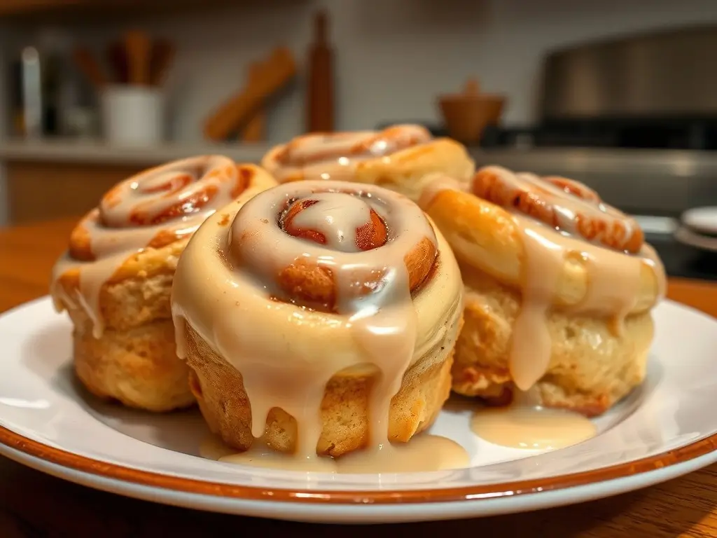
Planning a pinch grasp: is the wooden utensil at (321, 79) narrower than the 0.054 m finger gap?
Yes
Is the breadth of the wooden spoon handle at (138, 57) smaller than 0.02 m?
No
Let me check the distance from the wooden spoon handle at (138, 57) to the wooden utensil at (321, 79). Use m.
0.4 m
